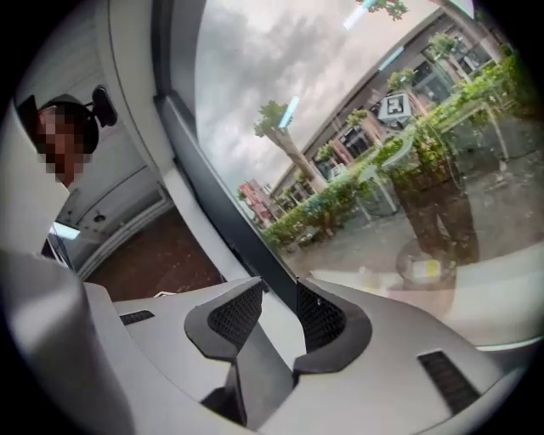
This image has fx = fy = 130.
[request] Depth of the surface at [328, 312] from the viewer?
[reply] 0.061 meters.
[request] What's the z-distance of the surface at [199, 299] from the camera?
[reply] 0.060 meters.
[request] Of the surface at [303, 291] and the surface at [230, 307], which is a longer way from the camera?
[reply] The surface at [303, 291].
